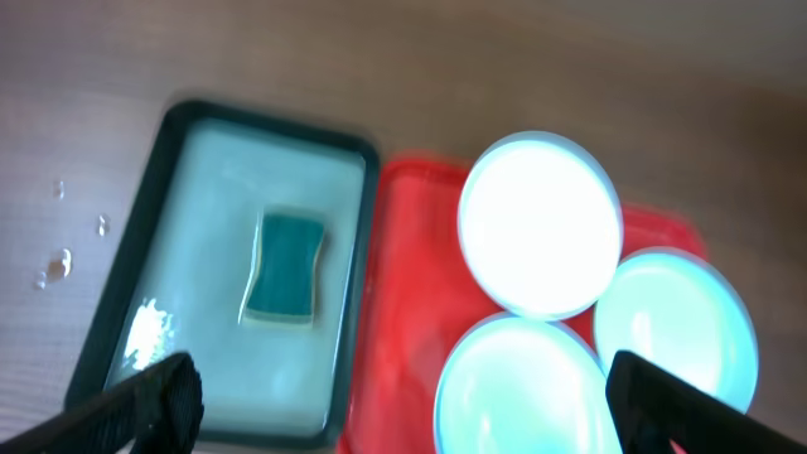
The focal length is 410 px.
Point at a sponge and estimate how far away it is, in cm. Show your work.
Location: (290, 233)
Edge pixels: (278, 322), (291, 215)
Size in pixels = sqrt((291 - 278)**2 + (322 - 215)**2) = 108 px
Physical size ~ 9.0 cm
Depth = focal length * physical size / size in pixels = 410 * 9.0 / 108 = 34.2 cm
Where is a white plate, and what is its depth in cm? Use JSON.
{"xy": [539, 218], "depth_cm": 44.4}
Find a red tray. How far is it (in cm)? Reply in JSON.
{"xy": [426, 302], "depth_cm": 39.2}
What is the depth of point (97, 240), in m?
0.334
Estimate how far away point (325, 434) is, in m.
0.335
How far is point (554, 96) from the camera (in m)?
0.514
